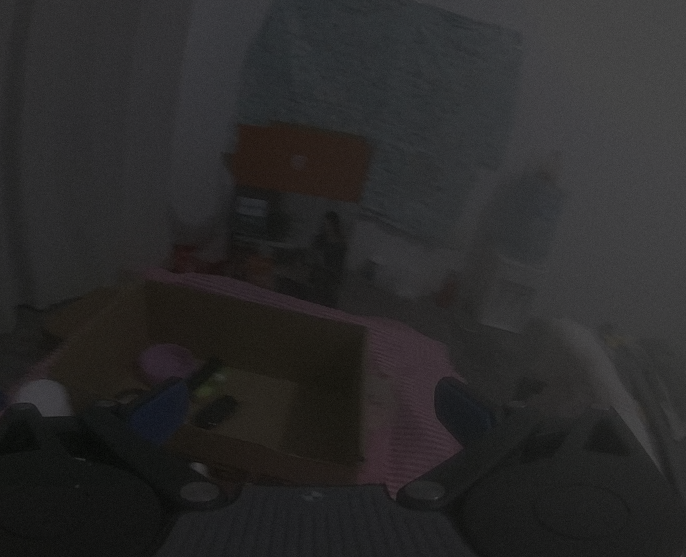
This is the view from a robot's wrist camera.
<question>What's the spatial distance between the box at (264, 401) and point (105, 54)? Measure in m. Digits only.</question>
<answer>1.385</answer>
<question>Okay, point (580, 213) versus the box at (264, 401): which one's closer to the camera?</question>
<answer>box at (264, 401)</answer>
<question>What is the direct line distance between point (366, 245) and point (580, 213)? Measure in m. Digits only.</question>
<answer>1.123</answer>
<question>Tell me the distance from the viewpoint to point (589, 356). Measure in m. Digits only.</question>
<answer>0.588</answer>
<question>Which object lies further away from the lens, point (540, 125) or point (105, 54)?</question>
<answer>point (540, 125)</answer>
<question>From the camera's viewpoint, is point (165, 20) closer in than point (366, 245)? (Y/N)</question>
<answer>Y.</answer>
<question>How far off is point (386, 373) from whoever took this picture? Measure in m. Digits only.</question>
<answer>0.558</answer>
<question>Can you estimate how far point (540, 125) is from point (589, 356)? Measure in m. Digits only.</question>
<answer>1.386</answer>
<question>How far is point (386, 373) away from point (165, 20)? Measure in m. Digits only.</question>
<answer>1.471</answer>
